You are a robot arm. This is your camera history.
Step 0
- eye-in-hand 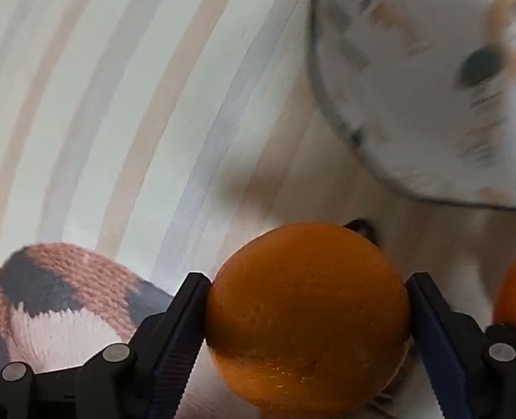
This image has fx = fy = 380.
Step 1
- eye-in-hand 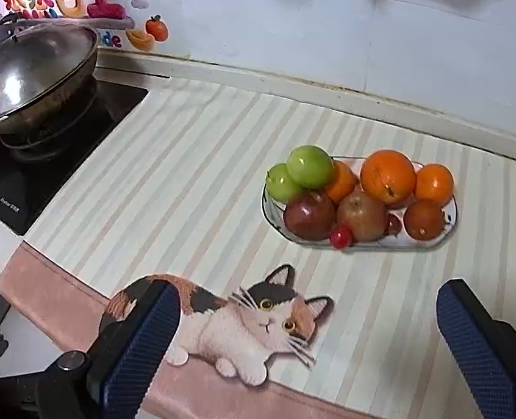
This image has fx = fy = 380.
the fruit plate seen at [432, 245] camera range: 45.2cm
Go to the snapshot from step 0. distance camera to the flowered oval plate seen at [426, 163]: 17.2cm
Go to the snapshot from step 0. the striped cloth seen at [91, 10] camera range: 18.0cm
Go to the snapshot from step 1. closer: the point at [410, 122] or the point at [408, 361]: the point at [408, 361]
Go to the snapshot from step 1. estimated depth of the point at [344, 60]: 58.8cm
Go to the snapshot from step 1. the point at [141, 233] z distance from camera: 53.8cm
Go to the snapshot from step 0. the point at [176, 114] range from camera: 18.7cm
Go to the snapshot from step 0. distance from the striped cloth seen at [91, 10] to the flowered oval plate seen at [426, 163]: 20.5cm
